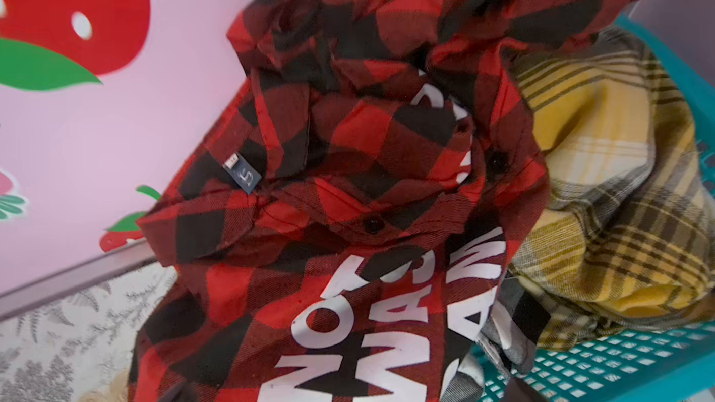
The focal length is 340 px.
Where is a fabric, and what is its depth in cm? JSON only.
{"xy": [374, 119], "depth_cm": 20.7}
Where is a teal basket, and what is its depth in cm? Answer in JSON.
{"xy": [630, 373], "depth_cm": 18.8}
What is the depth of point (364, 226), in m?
0.208
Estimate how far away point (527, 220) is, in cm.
19.6
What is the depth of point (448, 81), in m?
0.208
